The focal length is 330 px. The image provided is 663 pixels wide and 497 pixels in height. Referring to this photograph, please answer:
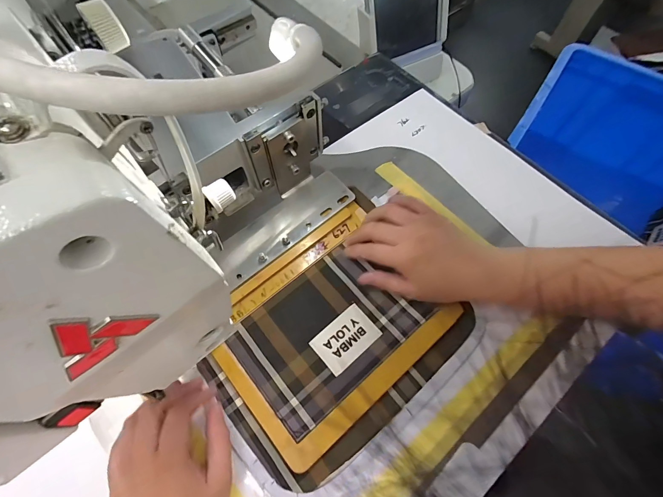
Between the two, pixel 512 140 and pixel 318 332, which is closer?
pixel 318 332

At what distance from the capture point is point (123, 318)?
13.5 centimetres

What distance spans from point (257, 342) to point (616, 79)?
2.558 feet

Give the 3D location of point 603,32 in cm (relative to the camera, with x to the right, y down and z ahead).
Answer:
(89.0, -70.6, 108.3)

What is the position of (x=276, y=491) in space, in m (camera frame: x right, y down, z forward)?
(-0.045, 0.200, 0.274)

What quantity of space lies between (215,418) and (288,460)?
72 mm

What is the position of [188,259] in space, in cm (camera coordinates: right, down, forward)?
(-5.9, 0.5, 13.8)

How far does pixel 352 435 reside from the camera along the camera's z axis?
0.292 meters

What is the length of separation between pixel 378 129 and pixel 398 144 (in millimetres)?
35

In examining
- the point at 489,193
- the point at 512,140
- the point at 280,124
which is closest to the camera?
the point at 280,124

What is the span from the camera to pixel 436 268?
30.5cm

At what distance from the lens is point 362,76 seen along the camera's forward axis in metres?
0.485

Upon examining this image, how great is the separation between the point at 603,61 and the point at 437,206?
0.513 m

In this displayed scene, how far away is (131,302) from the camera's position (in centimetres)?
13.4

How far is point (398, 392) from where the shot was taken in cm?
30.7

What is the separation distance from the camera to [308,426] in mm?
294

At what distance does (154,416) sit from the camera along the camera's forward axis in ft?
0.837

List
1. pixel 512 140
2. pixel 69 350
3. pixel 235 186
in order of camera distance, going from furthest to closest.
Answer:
pixel 512 140
pixel 235 186
pixel 69 350

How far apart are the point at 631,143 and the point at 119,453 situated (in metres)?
1.006

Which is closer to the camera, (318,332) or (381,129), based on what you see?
(318,332)

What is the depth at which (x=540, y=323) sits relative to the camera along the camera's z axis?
0.320 m

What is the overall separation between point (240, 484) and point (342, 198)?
285mm

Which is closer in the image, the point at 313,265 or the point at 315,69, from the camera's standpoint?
the point at 313,265
